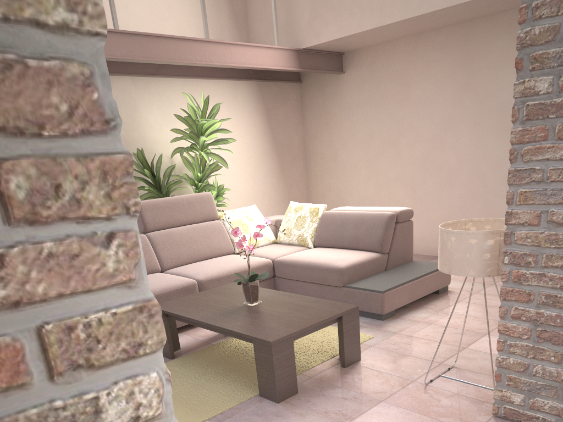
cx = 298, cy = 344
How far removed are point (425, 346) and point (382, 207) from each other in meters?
1.73

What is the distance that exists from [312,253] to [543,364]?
8.43 feet

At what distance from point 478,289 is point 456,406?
213cm

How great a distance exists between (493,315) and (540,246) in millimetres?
1754

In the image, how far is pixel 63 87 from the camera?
16.9 inches

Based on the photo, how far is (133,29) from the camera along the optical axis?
479 cm

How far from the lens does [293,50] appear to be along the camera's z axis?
5198 millimetres

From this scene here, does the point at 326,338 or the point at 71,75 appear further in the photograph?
the point at 326,338

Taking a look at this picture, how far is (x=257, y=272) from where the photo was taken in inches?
166

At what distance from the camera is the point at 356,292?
3780 mm

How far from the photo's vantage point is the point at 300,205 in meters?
4.81

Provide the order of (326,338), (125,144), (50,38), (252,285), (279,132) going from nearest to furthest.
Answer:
1. (50,38)
2. (252,285)
3. (326,338)
4. (125,144)
5. (279,132)

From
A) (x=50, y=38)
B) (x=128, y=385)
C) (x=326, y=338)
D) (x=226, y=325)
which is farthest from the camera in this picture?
(x=326, y=338)

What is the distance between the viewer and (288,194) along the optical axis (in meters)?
6.49

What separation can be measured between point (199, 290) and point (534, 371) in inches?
100

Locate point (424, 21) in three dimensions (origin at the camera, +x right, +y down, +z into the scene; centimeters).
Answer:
(114, -293, 452)

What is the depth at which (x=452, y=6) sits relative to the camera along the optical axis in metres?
4.11

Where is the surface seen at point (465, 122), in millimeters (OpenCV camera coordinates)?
(1665, -2207, 4967)

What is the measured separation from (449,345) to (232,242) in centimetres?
239

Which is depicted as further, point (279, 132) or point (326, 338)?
point (279, 132)

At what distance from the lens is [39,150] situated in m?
0.43

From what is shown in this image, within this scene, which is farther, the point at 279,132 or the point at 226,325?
the point at 279,132

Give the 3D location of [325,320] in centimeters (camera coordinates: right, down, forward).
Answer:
(15, -13, 275)
